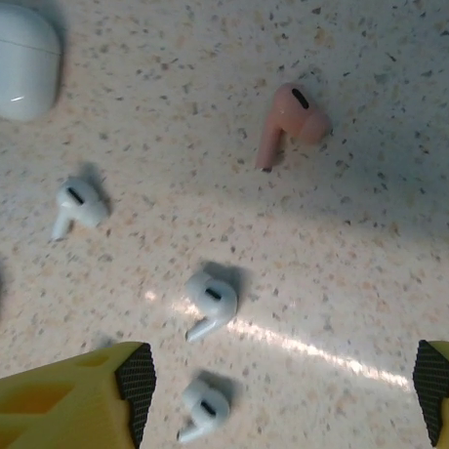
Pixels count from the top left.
### Once the picture is given a quarter turn to the right, is the white earbud near (214, 297) positioned higher or lower than the pink earbud near (294, 114)?
higher

### Sweeping upward from the bottom border of the picture, would the white earbud near (214, 297) be reached before the pink earbud near (294, 114)?
yes

### In standard image coordinates, is the x value of the pink earbud near (294, 114) less than half the image width?
no

